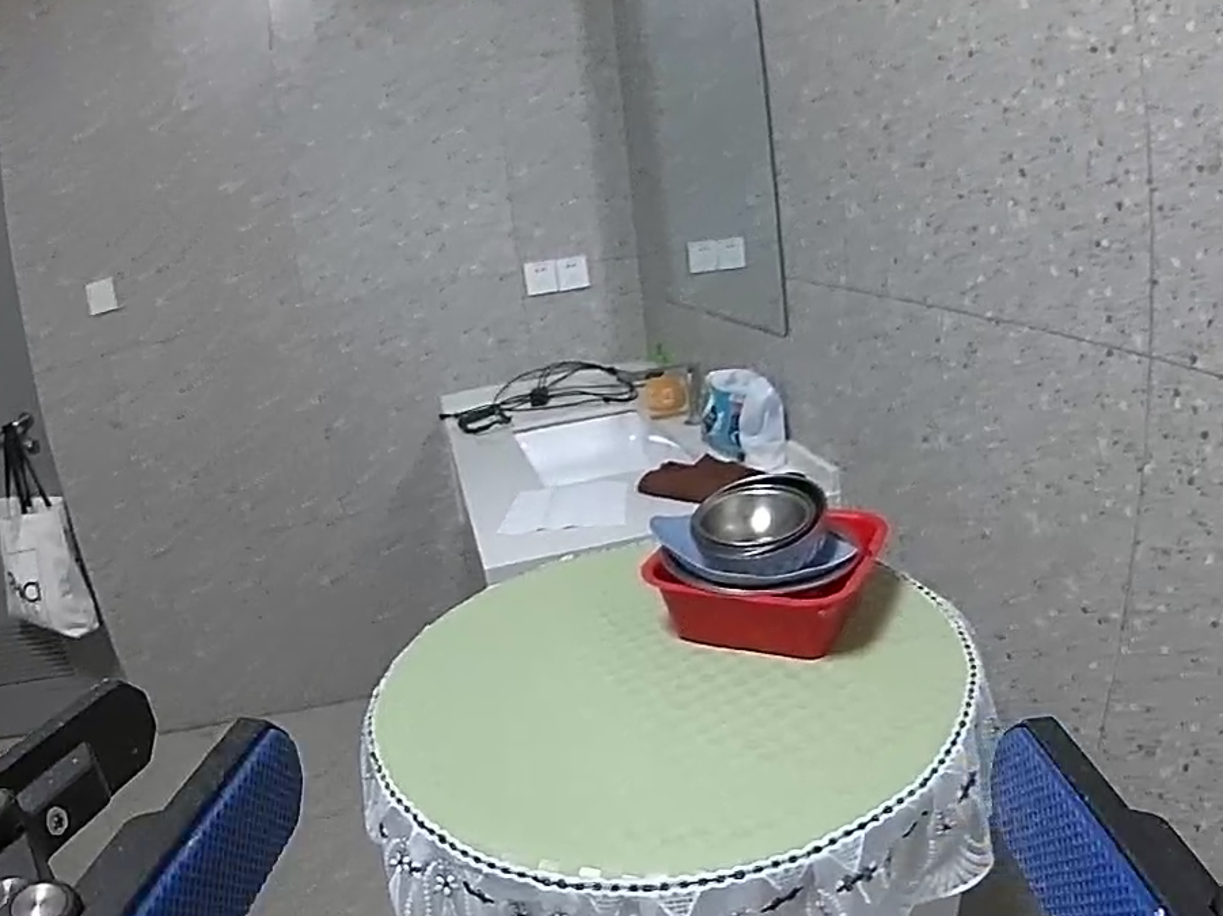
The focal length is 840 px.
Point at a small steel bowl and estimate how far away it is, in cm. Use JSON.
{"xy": [767, 517], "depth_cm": 78.8}
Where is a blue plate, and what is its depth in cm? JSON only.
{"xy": [669, 529], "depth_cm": 80.3}
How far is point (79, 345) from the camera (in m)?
1.765
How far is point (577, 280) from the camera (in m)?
2.052
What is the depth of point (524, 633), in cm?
82.8
